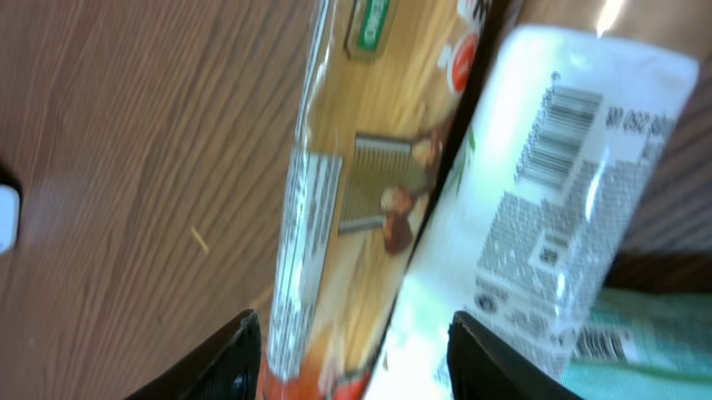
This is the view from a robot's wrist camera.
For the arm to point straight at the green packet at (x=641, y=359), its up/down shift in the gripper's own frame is twenty-five millimetres down.
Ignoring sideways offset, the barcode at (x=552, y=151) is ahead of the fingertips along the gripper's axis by twenty-six millimetres.
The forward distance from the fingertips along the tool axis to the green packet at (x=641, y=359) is thirteen millimetres.
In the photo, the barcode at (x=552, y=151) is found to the right of the gripper.
